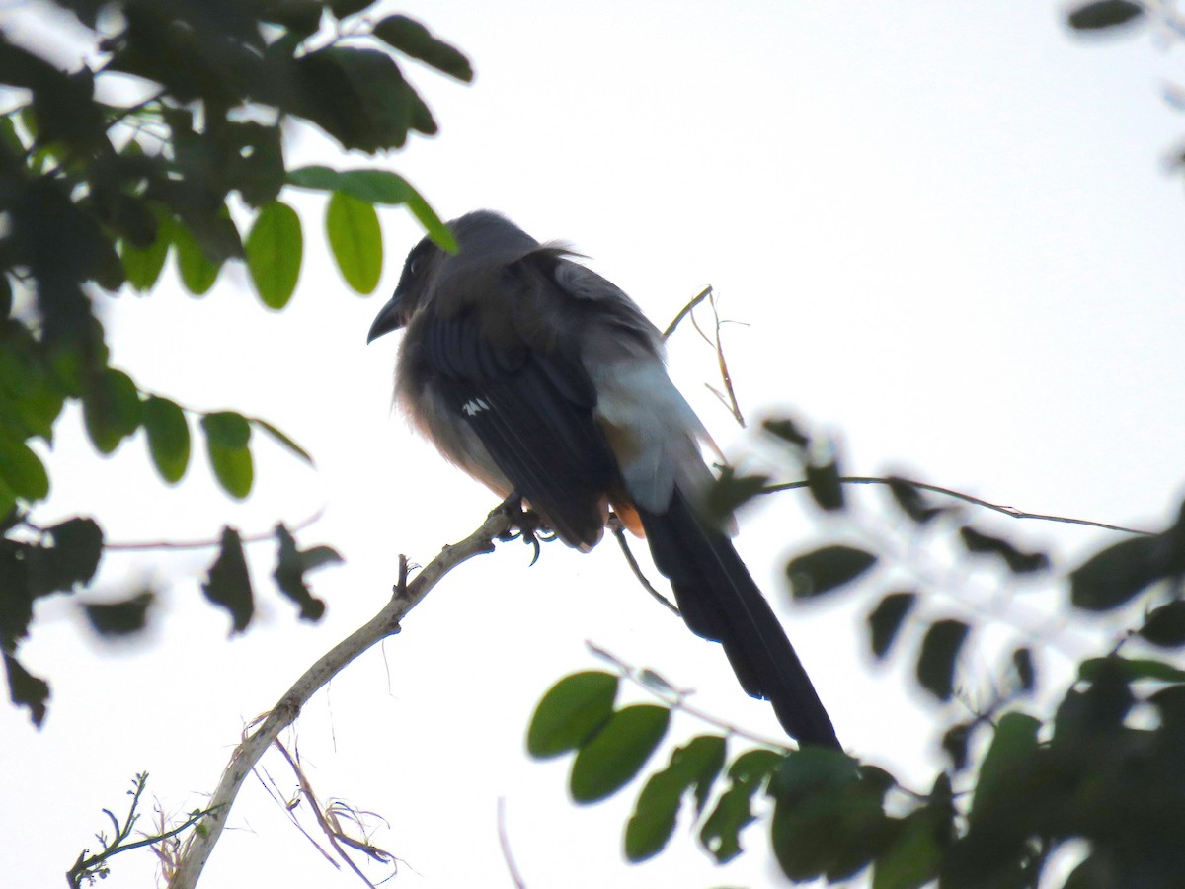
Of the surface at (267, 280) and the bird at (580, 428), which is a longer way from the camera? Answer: the bird at (580, 428)
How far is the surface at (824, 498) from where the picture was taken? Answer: about 0.368 metres
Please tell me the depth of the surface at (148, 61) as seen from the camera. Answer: about 0.364 metres
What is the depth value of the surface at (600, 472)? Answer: about 0.761 metres
